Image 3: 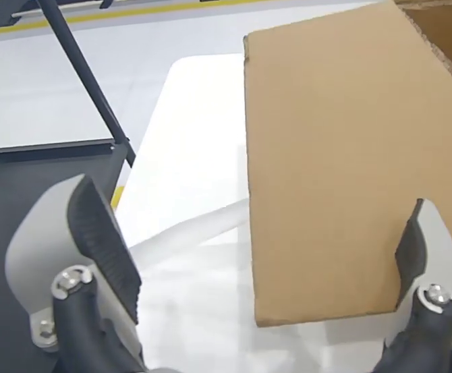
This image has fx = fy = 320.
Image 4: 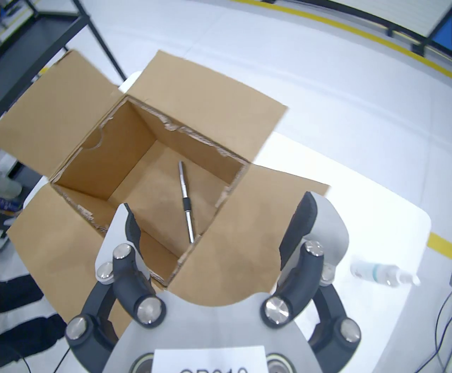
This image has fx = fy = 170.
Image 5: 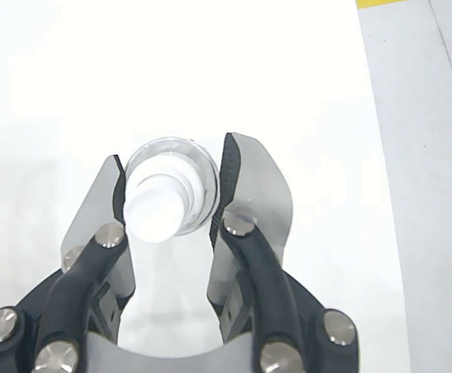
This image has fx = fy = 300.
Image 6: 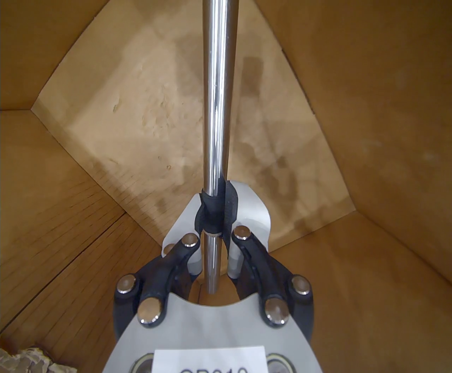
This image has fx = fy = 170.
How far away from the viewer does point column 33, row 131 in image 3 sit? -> 151.2 centimetres
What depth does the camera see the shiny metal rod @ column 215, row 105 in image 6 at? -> 8.9 centimetres
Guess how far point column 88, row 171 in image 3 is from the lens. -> 71.1 centimetres
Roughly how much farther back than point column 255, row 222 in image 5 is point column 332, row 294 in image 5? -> 11.8 centimetres
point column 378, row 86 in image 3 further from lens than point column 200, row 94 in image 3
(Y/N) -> N
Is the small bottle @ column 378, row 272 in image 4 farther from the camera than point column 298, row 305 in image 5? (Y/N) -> Y
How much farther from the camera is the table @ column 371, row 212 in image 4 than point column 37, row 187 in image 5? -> 17.1 centimetres
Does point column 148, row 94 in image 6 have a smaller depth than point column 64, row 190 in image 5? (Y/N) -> Y
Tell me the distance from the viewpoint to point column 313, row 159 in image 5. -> 21.3 centimetres
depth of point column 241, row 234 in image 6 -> 8.5 centimetres
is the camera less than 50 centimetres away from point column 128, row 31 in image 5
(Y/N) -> Y
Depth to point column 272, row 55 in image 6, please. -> 14.0 centimetres
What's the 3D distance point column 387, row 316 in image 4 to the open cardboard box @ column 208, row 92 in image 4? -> 59.3 centimetres
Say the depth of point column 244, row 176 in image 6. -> 18.5 centimetres
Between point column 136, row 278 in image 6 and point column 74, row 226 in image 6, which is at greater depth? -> point column 74, row 226 in image 6
